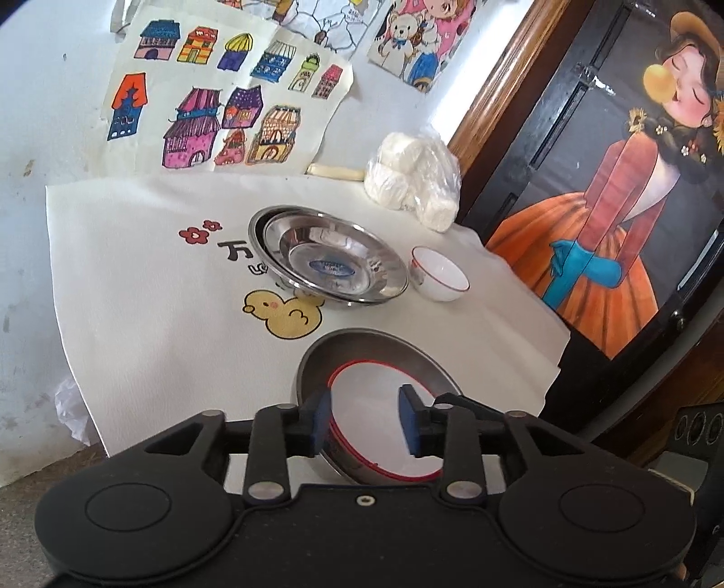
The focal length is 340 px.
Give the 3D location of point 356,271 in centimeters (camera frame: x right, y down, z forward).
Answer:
(-0.9, -4.5, 37.3)

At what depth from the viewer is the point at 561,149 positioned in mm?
773

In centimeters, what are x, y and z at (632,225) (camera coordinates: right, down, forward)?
(79.7, -25.8, 74.9)

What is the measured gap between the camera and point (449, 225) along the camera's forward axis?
63.7 centimetres

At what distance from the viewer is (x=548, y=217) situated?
87.2 cm

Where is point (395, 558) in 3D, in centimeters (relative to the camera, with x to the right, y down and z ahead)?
(0.5, 3.9, 4.3)

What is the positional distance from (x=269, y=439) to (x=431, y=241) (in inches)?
22.14

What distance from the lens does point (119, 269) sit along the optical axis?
225mm

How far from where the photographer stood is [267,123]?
42.6cm

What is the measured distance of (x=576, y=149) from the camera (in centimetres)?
74.9

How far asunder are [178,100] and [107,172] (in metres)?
0.12

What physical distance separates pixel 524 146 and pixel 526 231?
0.26 m

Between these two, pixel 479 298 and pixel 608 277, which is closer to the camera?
pixel 479 298

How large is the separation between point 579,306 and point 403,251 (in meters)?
0.76

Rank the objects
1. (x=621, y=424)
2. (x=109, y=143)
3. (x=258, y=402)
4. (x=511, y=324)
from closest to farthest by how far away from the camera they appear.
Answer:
(x=258, y=402) < (x=109, y=143) < (x=511, y=324) < (x=621, y=424)

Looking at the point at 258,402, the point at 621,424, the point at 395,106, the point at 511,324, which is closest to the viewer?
the point at 258,402

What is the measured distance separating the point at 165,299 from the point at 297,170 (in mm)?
389

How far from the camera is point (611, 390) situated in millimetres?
958

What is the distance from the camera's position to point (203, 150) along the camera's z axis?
1.246 feet

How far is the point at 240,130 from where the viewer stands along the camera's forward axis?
1.311 feet

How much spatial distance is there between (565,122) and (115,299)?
1.07 m

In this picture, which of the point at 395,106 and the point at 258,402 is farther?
the point at 395,106

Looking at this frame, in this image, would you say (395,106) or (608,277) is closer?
(395,106)
